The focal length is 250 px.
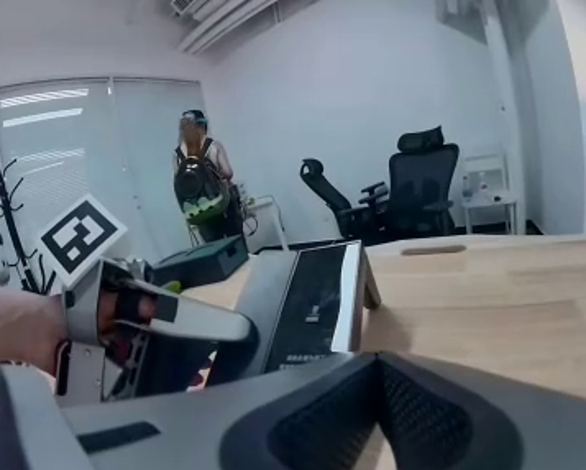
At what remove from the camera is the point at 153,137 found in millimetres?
2491

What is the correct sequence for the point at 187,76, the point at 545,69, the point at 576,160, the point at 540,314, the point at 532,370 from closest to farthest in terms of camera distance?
1. the point at 532,370
2. the point at 540,314
3. the point at 576,160
4. the point at 545,69
5. the point at 187,76

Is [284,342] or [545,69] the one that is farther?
[545,69]

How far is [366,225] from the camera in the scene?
1.712 m

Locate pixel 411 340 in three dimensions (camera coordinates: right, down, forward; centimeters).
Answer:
(11.0, 10.6, 21.2)

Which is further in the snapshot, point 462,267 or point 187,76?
point 187,76

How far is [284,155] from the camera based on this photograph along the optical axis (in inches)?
106.68

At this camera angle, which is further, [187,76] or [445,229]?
[187,76]

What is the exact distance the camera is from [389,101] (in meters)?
1.890

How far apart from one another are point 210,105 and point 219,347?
3.520 m

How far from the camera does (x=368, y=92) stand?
1.975m

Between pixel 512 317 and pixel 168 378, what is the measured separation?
0.312 meters

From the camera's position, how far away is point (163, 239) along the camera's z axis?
2557 millimetres

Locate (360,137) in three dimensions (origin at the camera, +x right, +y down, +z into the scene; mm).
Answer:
(589, -920, 2164)

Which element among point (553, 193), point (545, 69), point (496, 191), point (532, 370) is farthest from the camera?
point (496, 191)

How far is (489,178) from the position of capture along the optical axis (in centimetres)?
138.4

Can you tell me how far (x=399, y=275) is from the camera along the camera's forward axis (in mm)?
336

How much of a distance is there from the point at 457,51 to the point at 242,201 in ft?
7.173

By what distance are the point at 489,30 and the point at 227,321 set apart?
78.20 inches

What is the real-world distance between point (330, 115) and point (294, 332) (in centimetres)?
242.6

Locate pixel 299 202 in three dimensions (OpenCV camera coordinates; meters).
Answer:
(0.066, -0.358, 2.816)

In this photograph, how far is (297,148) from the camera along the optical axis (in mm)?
2589

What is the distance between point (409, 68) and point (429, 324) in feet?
7.405
